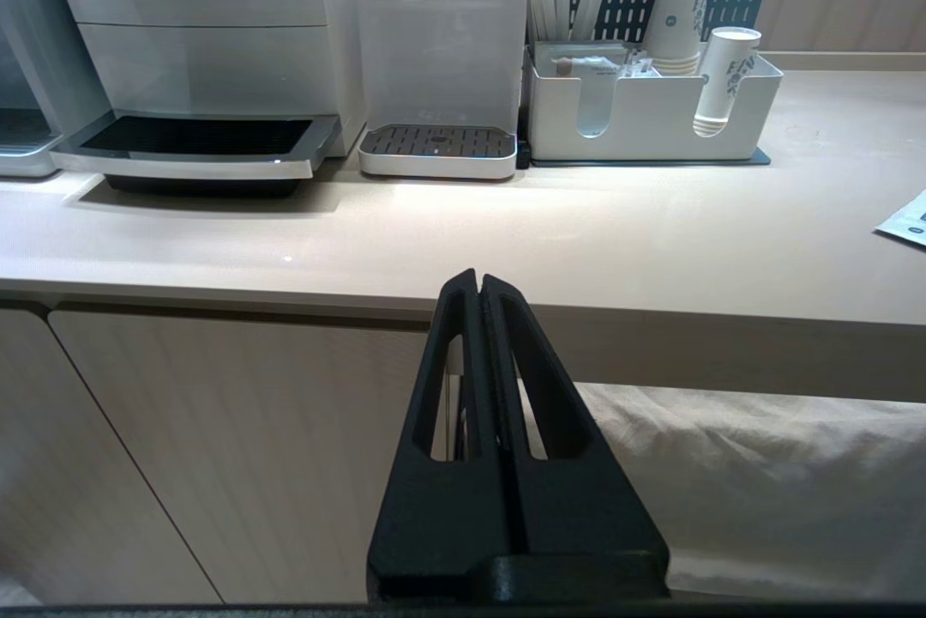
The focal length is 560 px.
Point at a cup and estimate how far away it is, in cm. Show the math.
Location: (729, 58)
Edge pixels: (700, 64), (741, 79)
Span in the image = √((741 − 700)² + (79 − 64)²) = 44 px
Physical span ≈ 4.8 cm
Depth = focal length × physical span ÷ span in the image = 560 × 4.8 ÷ 44 = 61.1 cm
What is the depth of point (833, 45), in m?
0.950
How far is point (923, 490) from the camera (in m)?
0.738
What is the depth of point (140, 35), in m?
0.631
